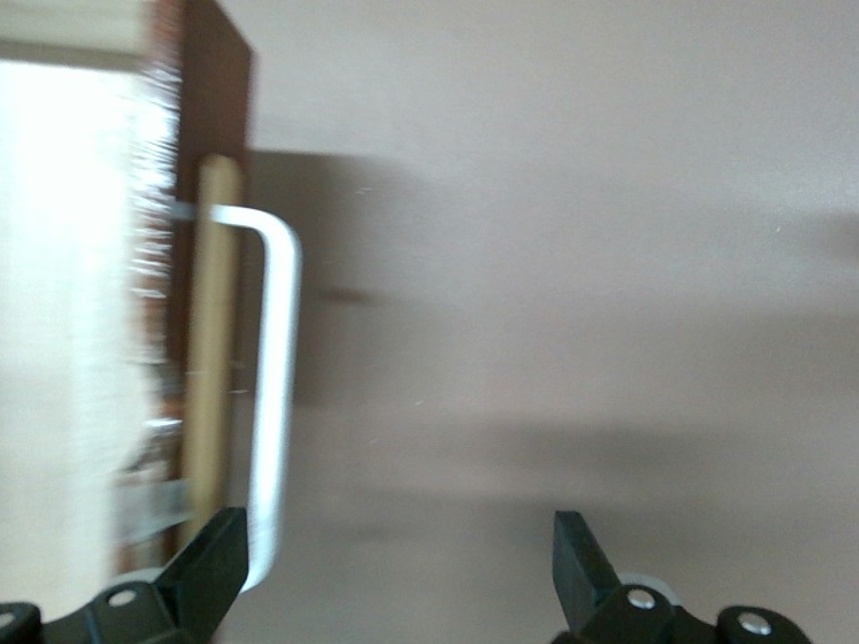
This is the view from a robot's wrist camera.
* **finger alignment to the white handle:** left: 2.2 inches, then up: 2.4 inches
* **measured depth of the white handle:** 8.7 inches
